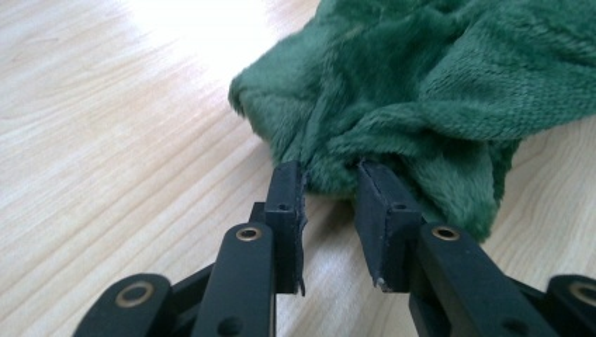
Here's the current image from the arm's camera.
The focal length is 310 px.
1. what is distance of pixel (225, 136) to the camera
The distance between the lens and pixel (225, 136) is 16cm.
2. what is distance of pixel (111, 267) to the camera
The distance between the lens and pixel (111, 267) is 13cm.
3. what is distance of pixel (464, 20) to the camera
The distance between the lens and pixel (464, 20) is 11cm.
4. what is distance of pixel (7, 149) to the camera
The distance between the lens and pixel (7, 149) is 17cm.
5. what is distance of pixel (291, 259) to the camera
The distance between the lens and pixel (291, 259) is 8cm.
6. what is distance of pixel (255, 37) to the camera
The distance between the lens and pixel (255, 37) is 21cm.
